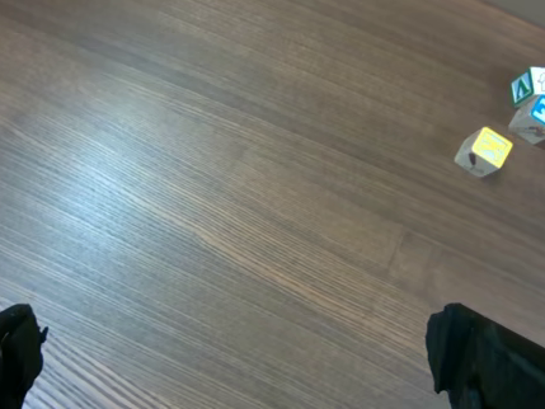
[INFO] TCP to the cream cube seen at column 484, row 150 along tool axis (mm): 275
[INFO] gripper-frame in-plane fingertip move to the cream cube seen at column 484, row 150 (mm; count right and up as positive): 221, -66
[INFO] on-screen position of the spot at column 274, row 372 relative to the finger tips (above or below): below
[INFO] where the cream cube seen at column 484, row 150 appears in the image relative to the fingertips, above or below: above
